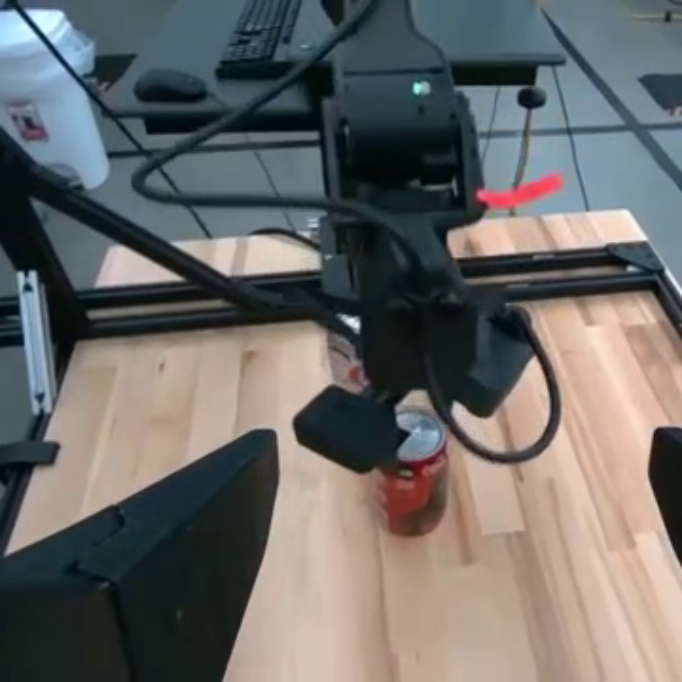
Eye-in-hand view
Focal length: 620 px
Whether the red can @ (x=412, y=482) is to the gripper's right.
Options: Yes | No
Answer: No
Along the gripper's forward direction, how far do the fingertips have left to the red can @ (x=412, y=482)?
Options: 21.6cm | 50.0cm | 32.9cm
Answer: 32.9cm
